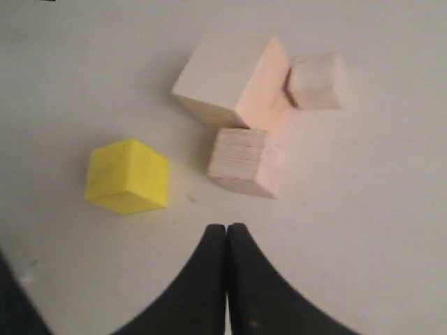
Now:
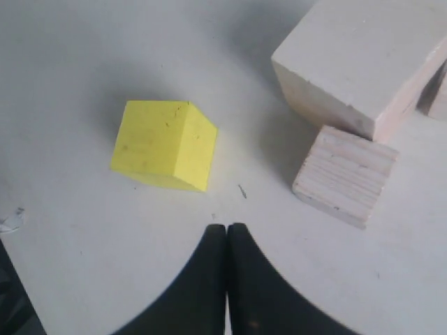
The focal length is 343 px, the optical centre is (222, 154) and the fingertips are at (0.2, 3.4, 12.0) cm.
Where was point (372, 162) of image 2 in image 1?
[252, 142]
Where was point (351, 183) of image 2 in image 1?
[242, 160]
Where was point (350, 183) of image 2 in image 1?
[242, 160]
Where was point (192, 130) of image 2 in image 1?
[139, 158]
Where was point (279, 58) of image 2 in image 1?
[179, 91]
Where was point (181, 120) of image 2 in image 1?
[127, 151]
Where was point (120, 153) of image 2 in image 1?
[90, 187]
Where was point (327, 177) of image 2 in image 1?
[227, 160]
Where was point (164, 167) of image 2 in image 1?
[120, 186]
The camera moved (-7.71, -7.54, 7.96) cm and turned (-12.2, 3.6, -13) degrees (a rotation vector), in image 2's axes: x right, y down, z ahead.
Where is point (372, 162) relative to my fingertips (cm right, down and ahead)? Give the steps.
In image 1: (252, 142)
Lens distortion: small
With the camera's turn undone = (252, 142) rotated by (12.2, -3.6, 13) degrees = (241, 73)
Disparity in x = 241 - 372 = -131 px
Pixels from centre = 241 - 222 = 19 px
Depth = (focal length * move right - pixels from centre * move ahead) / disparity = (343 * (-7.71) - 19 * 7.96) / (-131) = (-2644.53 - 151.24) / (-131) = -2795.77 / (-131) = 21.3 cm
Right of the camera = (x - centre x) * depth / focal length = (372 - 222) * 21.3 / 343 = 9.3 cm
Down from the camera = (y - centre y) * depth / focal length = (162 - 154) * 21.3 / 343 = 0.5 cm
Offset = (right, down, depth) - fingertips = (9.3, 0.5, 21.3) - (0.2, 3.4, 12.0) = (9.1, -2.9, 9.3) cm
Between the fingers? no
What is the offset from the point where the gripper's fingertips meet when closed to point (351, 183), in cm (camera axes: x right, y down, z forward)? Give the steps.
In image 1: (242, 160)
Lens distortion: small
With the camera's turn undone = (242, 160) rotated by (12.2, -3.6, 13) degrees = (227, 89)
Disparity in x = 227 - 351 = -124 px
Pixels from centre = 227 - 222 = 5 px
Depth = (focal length * move right - pixels from centre * move ahead) / disparity = (343 * (-7.71) - 5 * 7.96) / (-124) = (-2644.53 - 39.8) / (-124) = -2684.33 / (-124) = 21.6 cm
Right of the camera = (x - centre x) * depth / focal length = (351 - 222) * 21.6 / 343 = 8.1 cm
Down from the camera = (y - centre y) * depth / focal length = (183 - 154) * 21.6 / 343 = 1.8 cm
Offset = (right, down, depth) - fingertips = (8.1, 1.8, 21.6) - (0.2, 3.4, 12.0) = (7.9, -1.6, 9.6) cm
Between the fingers? no
